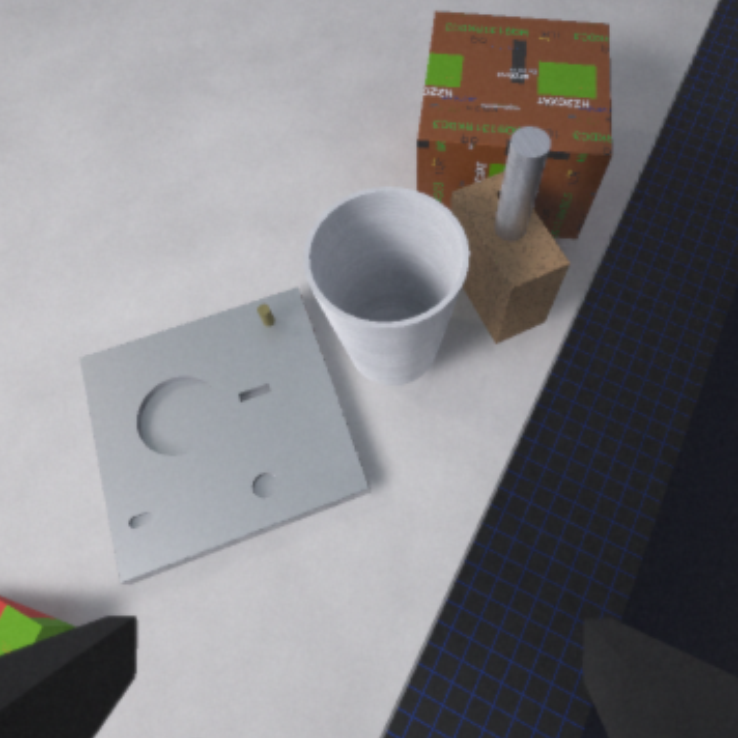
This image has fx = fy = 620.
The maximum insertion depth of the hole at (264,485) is 0.005m.
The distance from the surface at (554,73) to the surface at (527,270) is 0.139m.
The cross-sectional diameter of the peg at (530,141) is 0.019m.
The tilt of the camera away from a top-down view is 23 degrees.
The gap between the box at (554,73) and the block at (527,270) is 0.006m.
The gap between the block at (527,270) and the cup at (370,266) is 0.024m.
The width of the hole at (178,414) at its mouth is 0.051m.
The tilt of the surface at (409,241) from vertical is 7 degrees.
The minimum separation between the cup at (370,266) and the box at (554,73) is 0.057m.
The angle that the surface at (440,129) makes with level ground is 2 degrees.
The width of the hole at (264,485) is 0.015m.
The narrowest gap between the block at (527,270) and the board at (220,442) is 0.104m.
